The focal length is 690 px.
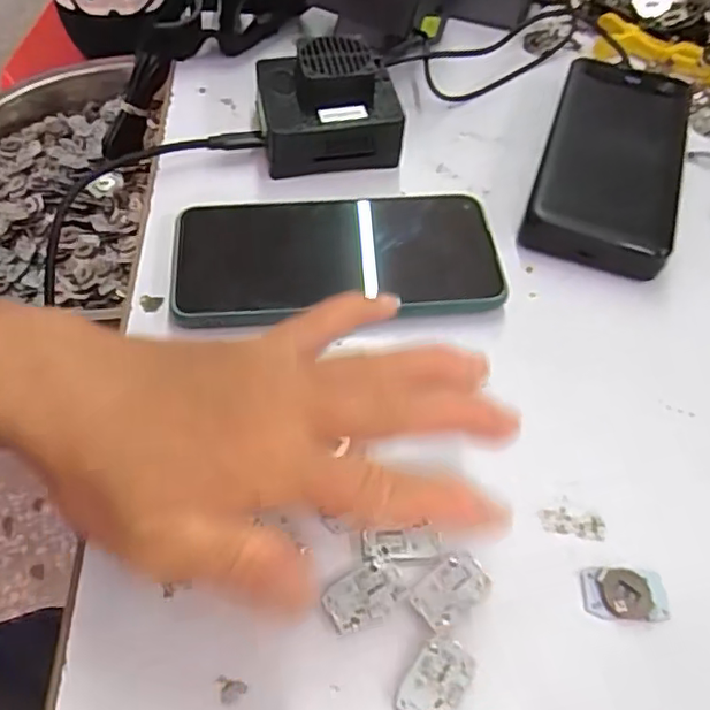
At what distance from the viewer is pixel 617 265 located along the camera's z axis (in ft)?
1.17

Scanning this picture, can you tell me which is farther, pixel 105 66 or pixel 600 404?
pixel 105 66

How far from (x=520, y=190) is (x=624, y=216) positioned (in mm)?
66

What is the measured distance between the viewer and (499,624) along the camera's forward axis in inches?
10.17

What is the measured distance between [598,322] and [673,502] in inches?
3.63

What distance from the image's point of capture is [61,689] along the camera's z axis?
9.33 inches

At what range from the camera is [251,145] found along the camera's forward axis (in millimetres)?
394

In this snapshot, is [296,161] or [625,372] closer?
[625,372]

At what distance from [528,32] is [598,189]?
17.8 cm

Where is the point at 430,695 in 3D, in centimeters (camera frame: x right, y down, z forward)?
(2.5, 11.6, 24.2)

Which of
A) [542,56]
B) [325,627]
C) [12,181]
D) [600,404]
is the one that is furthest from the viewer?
[12,181]

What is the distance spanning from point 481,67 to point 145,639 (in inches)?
14.85

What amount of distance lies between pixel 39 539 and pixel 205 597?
0.88 m

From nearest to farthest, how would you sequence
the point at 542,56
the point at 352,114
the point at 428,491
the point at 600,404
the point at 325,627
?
1. the point at 428,491
2. the point at 325,627
3. the point at 600,404
4. the point at 352,114
5. the point at 542,56

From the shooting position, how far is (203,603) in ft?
0.84

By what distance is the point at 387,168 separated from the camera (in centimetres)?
39.9

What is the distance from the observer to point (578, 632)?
262mm

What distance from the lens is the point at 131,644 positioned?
247 mm

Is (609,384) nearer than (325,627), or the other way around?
(325,627)

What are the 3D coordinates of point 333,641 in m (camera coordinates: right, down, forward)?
(-0.008, 0.102, 0.251)

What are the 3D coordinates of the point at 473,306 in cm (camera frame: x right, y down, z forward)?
(5.7, -2.3, 33.4)

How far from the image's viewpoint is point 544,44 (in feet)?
1.57

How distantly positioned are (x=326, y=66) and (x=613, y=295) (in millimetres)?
199
